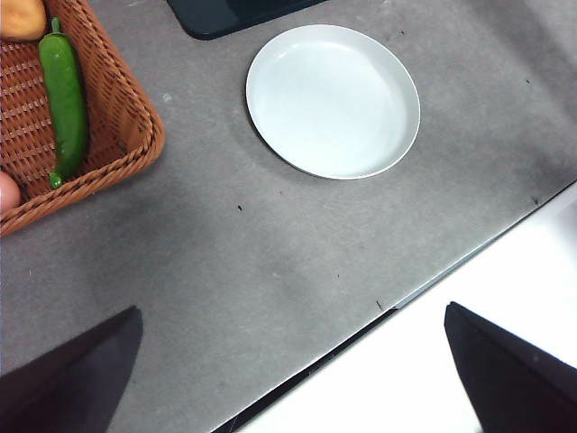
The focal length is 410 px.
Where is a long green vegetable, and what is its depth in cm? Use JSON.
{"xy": [68, 99], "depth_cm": 35.5}
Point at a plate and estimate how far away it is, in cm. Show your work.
Position in the image: (334, 99)
Opposite edges: (271, 40), (394, 164)
Size in the image = sqrt((394 - 271)^2 + (164 - 40)^2) = 175 px
True size ≈ 18.8 cm
Distance from the camera = focal length * true size / size in the image = 410 * 18.8 / 175 = 44.0 cm
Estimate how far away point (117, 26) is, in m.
0.430
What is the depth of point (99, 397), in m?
0.100
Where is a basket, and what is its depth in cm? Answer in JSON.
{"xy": [117, 99], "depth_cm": 35.0}
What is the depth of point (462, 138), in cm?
46.0
